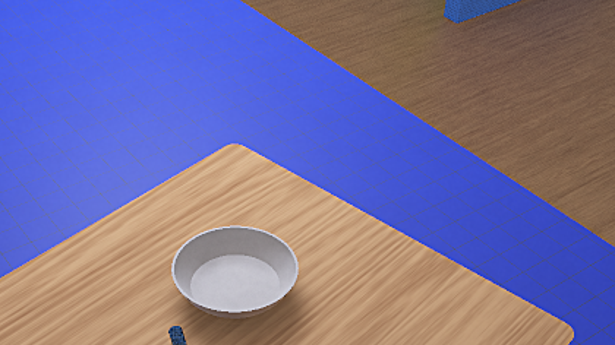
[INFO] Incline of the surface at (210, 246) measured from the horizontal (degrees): 56
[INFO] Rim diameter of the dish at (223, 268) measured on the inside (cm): 11
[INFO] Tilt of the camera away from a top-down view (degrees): 54
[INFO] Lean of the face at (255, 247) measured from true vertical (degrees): 37
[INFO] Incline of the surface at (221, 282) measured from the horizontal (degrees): 0
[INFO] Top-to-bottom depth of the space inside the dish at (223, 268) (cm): 2
